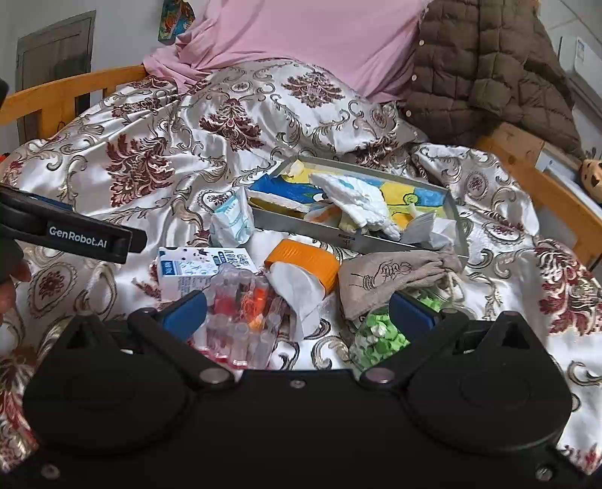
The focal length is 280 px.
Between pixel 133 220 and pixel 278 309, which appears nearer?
pixel 278 309

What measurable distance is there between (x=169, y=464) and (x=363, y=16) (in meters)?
1.265

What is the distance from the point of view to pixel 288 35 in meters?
0.865

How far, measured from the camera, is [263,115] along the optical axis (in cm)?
70.7

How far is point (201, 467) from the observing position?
35 millimetres

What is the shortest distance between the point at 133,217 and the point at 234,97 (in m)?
0.537

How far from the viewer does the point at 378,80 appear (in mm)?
957

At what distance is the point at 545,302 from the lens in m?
0.294

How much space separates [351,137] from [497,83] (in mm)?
462

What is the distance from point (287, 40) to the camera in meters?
0.875

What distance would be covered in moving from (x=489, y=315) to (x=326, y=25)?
3.621 feet

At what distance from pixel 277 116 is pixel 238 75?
32.5 cm

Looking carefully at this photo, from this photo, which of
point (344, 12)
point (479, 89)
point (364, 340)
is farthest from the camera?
point (344, 12)

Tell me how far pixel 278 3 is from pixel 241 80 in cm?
39.8

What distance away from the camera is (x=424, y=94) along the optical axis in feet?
2.502

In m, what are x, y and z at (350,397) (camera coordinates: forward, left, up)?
(0.054, -0.009, -0.033)

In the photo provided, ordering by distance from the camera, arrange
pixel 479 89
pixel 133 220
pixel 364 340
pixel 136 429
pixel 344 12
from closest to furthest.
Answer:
pixel 136 429
pixel 364 340
pixel 133 220
pixel 479 89
pixel 344 12

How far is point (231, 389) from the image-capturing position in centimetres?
5.6

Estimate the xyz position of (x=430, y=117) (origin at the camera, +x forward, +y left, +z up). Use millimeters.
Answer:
(765, -391, 404)

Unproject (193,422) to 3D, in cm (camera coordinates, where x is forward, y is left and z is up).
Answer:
(4.4, 2.3, -3.5)

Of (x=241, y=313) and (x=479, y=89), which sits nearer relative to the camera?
(x=241, y=313)

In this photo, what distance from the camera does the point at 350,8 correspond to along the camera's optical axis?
814mm

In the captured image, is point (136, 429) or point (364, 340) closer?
point (136, 429)
